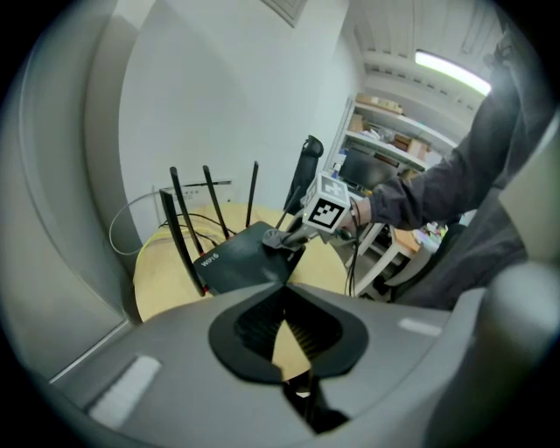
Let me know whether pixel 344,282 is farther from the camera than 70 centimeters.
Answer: no
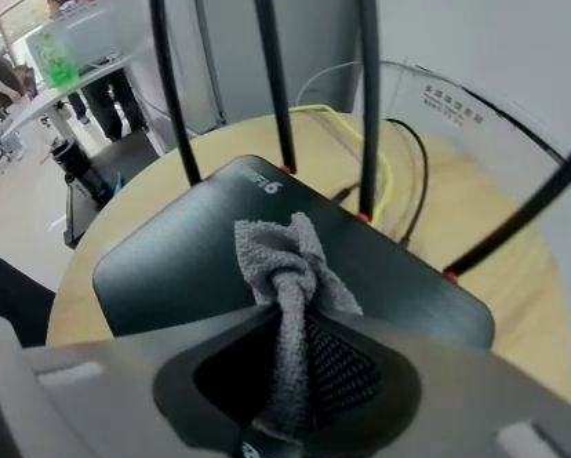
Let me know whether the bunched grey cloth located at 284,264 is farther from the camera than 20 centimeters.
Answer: no
